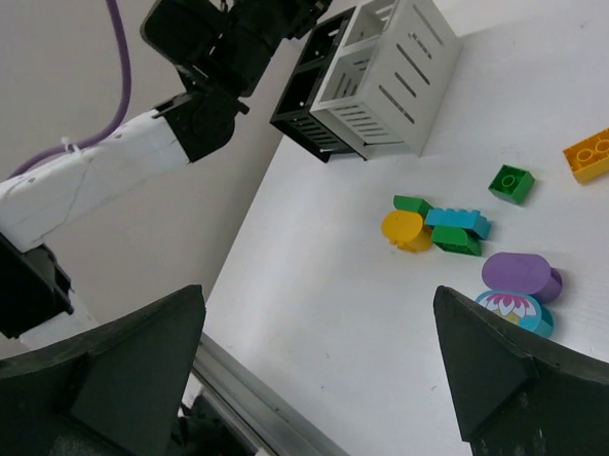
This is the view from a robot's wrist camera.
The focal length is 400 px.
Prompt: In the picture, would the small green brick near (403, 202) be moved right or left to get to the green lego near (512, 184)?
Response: right

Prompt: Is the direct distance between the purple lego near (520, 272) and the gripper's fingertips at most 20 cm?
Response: nope

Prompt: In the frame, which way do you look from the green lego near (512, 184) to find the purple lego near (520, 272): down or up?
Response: down

